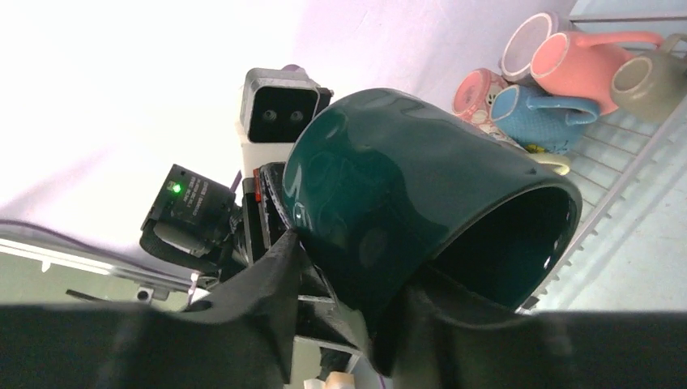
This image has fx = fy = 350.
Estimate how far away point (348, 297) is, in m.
0.11
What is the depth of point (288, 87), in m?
0.21
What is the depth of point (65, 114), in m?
0.67
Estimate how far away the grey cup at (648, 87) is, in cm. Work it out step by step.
Actual span ≈ 7.4 cm
Endpoints: (648, 51), (648, 121)
Apparent span = 121 − 51 = 70 px
Depth = focal length × actual span / apparent span = 350 × 7.4 / 70 = 37.0 cm
